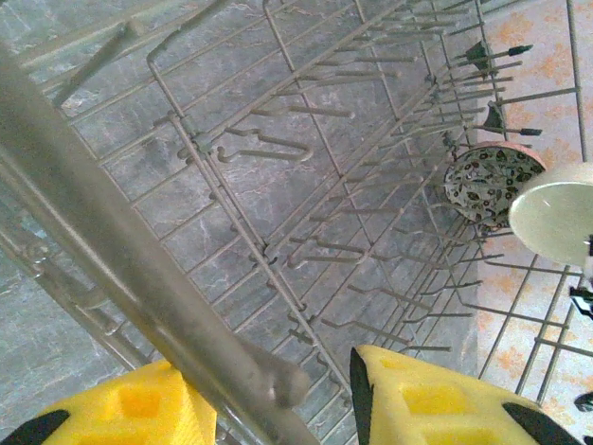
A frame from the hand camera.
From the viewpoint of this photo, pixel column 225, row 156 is 0.31 m away.
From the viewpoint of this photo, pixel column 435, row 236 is 0.54 m away.
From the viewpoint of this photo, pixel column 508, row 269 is 0.66 m away.
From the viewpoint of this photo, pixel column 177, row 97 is 0.28 m away.
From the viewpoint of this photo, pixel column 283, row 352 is 0.36 m away.
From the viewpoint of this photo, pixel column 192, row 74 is 0.29 m away.
